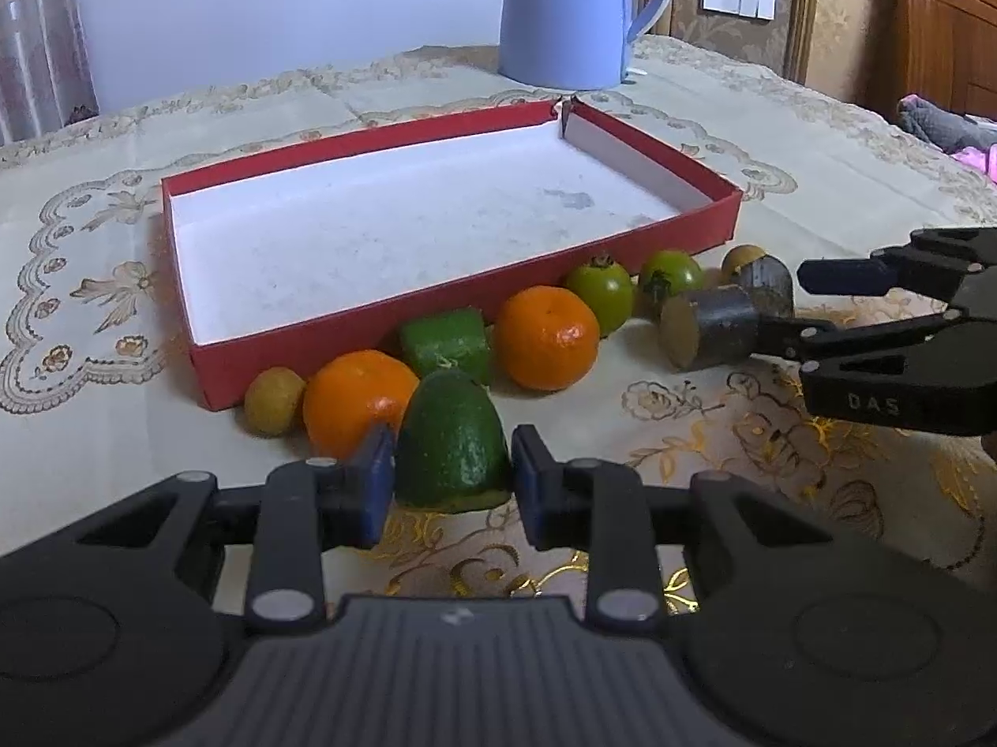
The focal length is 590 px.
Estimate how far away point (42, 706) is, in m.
0.04
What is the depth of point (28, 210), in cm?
38.4
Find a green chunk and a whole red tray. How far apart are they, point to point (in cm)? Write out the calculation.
Green chunk: at (447, 343), depth: about 22.3 cm
Whole red tray: at (703, 217), depth: about 30.8 cm
Offset across the image: about 15.4 cm
Depth offset = 30.8 - 22.3 = 8.5 cm
Total distance = sqrt(offset across the image^2 + depth offset^2) = sqrt(15.4^2 + 8.5^2) = 17.6 cm
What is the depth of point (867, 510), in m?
0.17
